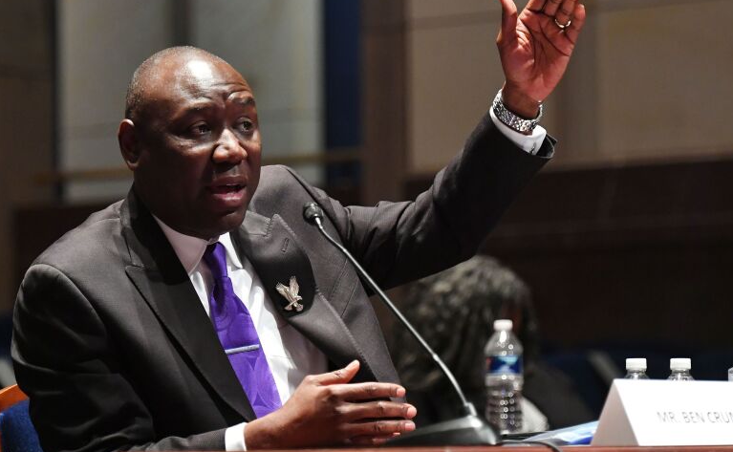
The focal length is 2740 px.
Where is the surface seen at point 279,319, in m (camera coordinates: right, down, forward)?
(-0.17, 0.19, 5.52)

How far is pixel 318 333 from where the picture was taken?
5345mm

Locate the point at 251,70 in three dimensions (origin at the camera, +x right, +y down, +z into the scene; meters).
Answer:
(-0.77, -1.05, 18.47)

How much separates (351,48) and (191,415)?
13.0 m

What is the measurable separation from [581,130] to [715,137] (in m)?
0.96

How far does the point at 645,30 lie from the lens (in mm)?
13924

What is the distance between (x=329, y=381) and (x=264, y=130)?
1396 centimetres

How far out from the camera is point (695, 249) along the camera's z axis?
13458mm

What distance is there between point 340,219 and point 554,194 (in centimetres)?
827

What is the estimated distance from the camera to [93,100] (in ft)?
63.2

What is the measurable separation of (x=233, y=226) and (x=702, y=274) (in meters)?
8.45

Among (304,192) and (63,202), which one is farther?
(63,202)

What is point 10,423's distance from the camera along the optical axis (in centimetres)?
541

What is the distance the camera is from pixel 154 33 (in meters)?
18.9

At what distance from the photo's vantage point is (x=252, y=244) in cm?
562

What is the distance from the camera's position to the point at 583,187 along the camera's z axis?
45.9ft

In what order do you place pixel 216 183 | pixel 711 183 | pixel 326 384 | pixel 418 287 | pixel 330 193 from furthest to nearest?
pixel 330 193 → pixel 711 183 → pixel 418 287 → pixel 216 183 → pixel 326 384

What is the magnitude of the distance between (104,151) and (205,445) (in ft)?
48.9

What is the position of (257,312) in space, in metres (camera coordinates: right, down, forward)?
(-0.22, 0.17, 5.50)

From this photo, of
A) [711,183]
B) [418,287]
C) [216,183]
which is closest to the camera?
[216,183]

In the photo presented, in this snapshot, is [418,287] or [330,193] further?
[330,193]

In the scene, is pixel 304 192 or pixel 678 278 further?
pixel 678 278

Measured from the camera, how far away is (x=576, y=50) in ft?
47.0
